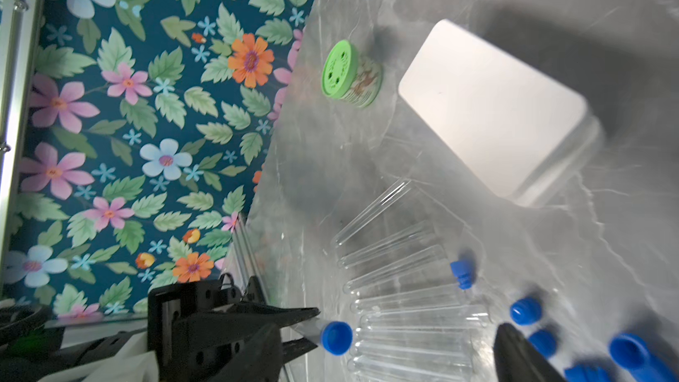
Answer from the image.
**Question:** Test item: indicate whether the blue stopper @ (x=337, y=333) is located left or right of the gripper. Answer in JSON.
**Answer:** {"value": "left"}

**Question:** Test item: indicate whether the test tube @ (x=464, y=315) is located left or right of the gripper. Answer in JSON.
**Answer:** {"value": "right"}

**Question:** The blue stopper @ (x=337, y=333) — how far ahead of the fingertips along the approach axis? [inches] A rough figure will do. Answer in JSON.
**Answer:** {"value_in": 2}

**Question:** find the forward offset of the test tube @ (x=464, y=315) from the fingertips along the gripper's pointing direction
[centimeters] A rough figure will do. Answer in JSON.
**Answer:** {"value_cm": 9}

